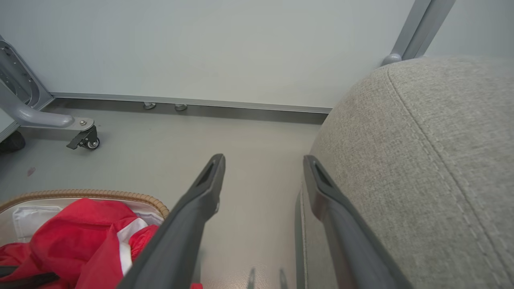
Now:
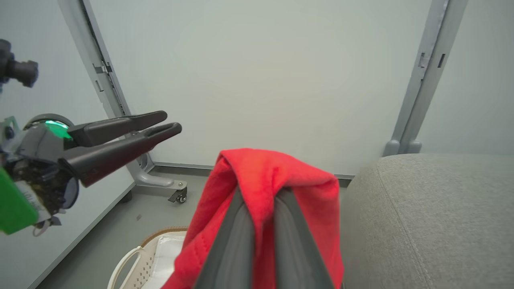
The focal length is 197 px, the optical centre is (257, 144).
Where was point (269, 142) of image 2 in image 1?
[211, 55]
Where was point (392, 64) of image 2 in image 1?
out of view
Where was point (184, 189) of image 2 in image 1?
[91, 130]
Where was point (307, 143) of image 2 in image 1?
[269, 58]
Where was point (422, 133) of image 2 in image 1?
[433, 45]
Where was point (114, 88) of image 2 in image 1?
out of view
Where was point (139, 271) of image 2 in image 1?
out of view
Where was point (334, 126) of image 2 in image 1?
[311, 27]
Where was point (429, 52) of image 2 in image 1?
out of view
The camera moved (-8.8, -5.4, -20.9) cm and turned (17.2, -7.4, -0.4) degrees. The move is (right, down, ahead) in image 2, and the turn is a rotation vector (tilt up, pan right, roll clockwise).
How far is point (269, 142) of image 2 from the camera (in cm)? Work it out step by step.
In image 1: (211, 55)
Lens distortion: small
With the camera's turn undone = (211, 55) rotated by (-17.2, 7.4, 0.4) degrees = (240, 120)
Parallax in x = 240 - 269 = -29 px
Pixels from centre = 240 - 257 = -17 px
Depth = (focal length * move right - pixels from centre * move ahead) / parallax = (197 * (-8.8) - (-17) * (-20.9)) / (-29) = (-1733.6 - 355.3) / (-29) = -2088.9 / (-29) = 72.0 cm
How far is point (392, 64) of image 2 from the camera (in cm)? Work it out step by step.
In image 1: out of view, so can't triangulate
Estimated depth ~ 52.1 cm
